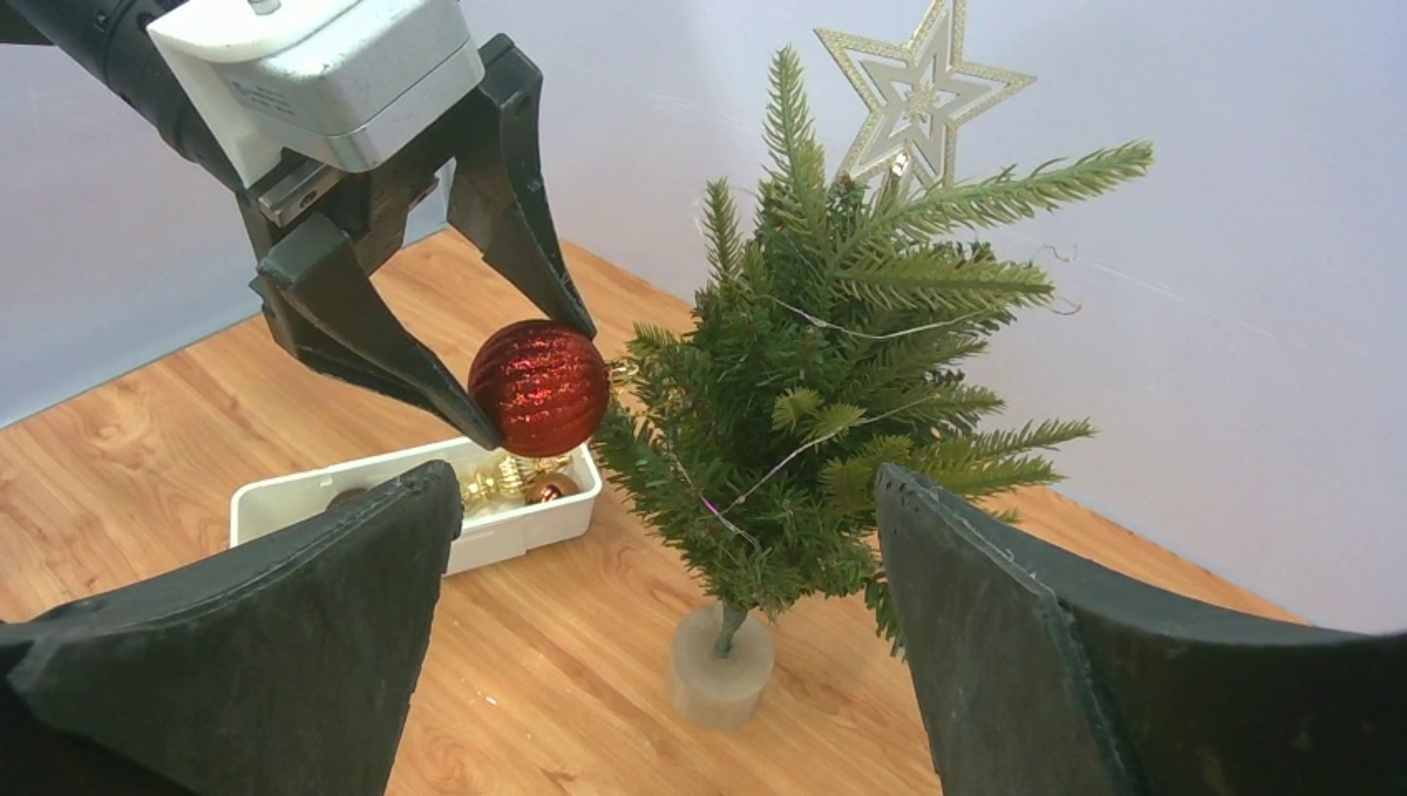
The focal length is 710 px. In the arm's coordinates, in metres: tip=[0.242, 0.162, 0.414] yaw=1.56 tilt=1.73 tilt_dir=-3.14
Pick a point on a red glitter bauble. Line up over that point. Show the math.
Red glitter bauble: at (540, 377)
Spot straight below the gripper: below the image
Gap right in the image ≈ -0.048 m
Gap up in the image ≈ 0.110 m
Image right, in the arm's axes = (cos(yaw), sin(yaw)) = (cos(1.56), sin(1.56)) = (0.011, 1.000)
Image up, in the arm's axes = (-sin(yaw), cos(yaw)) = (-1.000, 0.011)
Move = gap right × image right + gap up × image up = -0.048 × (0.011, 1.000) + 0.110 × (-1.000, 0.011) = (-0.111, -0.047) m
New position = tip + move = (0.242, 0.162) + (-0.111, -0.047) = (0.131, 0.115) m
Length of the move = √((-0.111)² + (-0.047)²) = 0.121 m
Lined up before the move (within 0.02 m)? 0.121 ≥ 0.02, so no
